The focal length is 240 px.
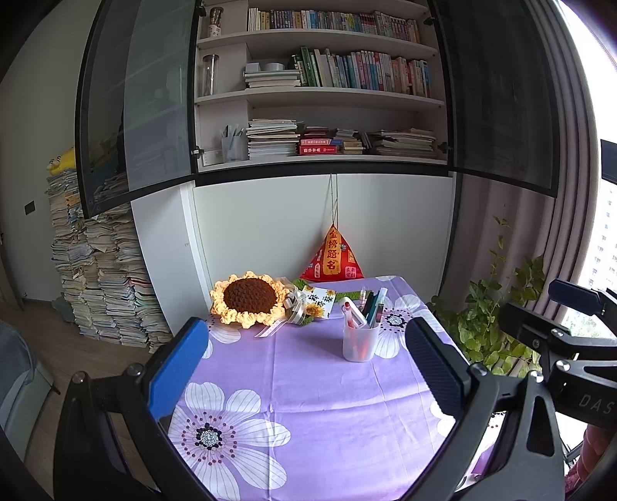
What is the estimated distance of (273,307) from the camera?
56.0cm

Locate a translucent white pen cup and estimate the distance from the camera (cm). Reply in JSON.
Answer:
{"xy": [359, 343], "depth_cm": 40.7}

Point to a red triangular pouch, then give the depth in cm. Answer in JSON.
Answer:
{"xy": [332, 257], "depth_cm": 77.7}

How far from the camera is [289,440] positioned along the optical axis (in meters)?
0.279

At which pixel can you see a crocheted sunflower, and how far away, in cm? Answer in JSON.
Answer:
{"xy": [249, 299], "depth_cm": 53.8}

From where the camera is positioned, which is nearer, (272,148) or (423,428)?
(423,428)

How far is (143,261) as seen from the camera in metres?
0.846

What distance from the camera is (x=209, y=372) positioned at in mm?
403

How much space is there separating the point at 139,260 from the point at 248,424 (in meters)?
0.877

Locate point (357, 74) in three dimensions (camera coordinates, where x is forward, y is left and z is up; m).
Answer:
(0.778, -0.201, 0.744)

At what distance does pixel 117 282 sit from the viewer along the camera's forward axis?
884mm

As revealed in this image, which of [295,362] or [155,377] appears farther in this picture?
[295,362]

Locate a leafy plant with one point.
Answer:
(498,332)

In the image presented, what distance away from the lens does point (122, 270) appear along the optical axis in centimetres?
86.4

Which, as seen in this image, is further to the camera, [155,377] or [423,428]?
[423,428]

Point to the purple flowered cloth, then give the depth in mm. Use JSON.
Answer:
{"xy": [309, 405], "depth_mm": 343}

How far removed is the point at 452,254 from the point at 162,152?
1.306 meters

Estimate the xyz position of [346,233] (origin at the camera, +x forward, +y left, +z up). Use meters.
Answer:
(0.886, -0.139, 0.068)

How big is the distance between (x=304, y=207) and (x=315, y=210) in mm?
40

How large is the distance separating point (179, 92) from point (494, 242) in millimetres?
1280

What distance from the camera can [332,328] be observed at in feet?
1.741

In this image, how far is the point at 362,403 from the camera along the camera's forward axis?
0.339 meters
